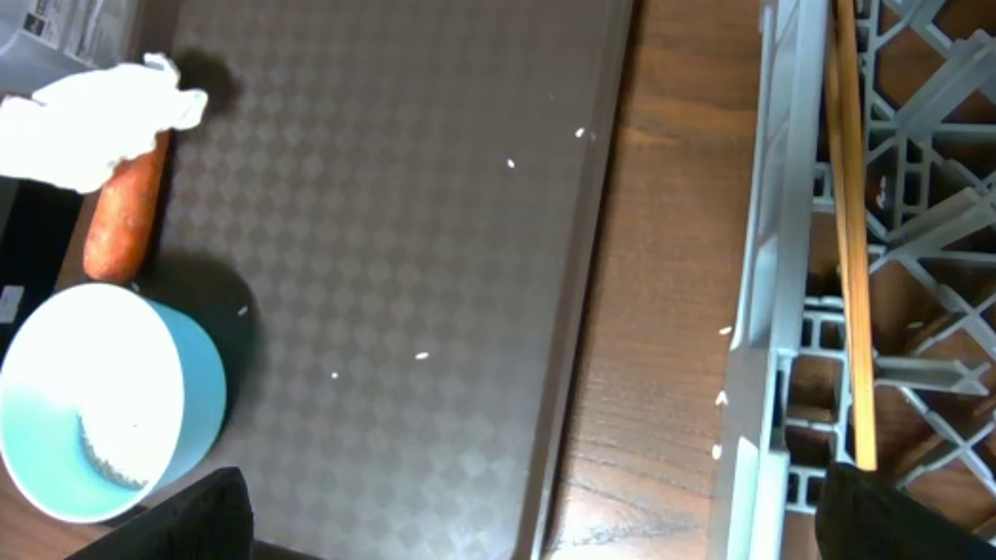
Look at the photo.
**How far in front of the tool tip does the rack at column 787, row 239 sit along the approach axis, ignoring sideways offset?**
~11.3 centimetres.

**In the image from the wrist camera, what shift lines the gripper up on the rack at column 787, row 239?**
Right: 7.8 centimetres / up: 0.5 centimetres.

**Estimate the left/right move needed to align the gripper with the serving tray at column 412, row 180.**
Left: 7.0 centimetres.

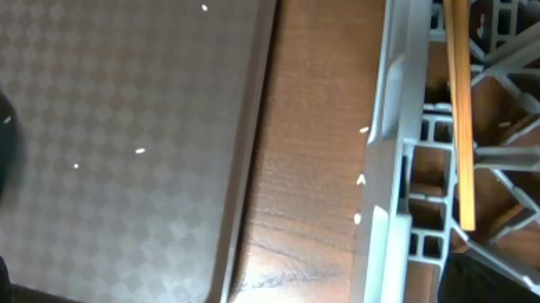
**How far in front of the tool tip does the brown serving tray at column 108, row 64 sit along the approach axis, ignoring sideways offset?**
~24.6 centimetres.

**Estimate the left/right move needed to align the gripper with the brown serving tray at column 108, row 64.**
Left: 8.9 centimetres.

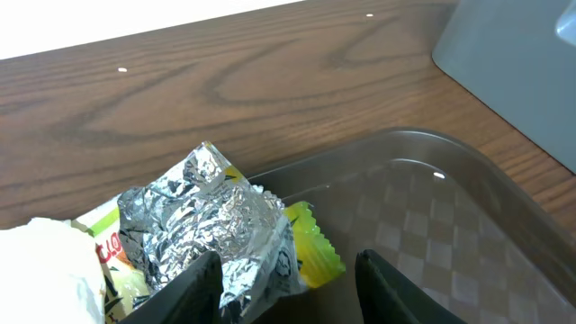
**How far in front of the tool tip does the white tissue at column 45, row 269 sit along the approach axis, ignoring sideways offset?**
~1.0 centimetres.

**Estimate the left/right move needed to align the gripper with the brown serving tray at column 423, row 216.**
Right: 7.3 centimetres.

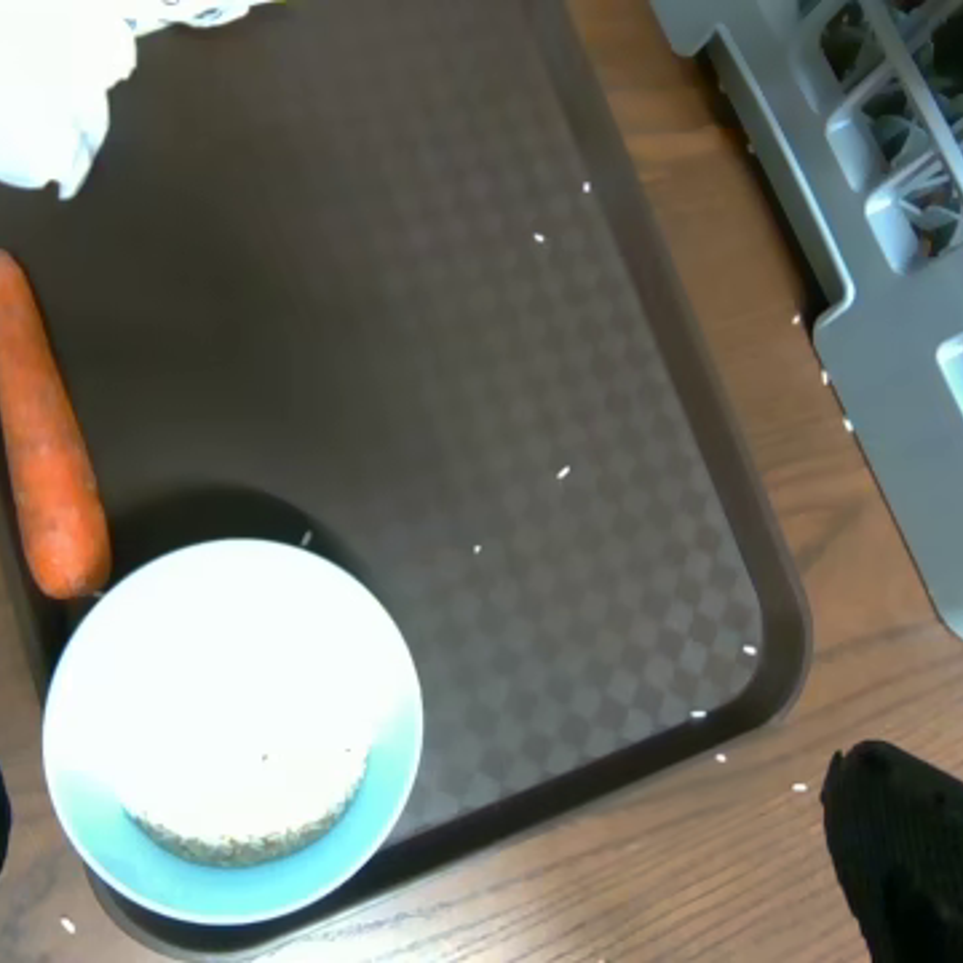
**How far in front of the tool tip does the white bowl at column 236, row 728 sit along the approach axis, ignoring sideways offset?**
~16.8 centimetres.

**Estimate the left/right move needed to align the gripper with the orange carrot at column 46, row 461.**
Left: 13.1 centimetres.

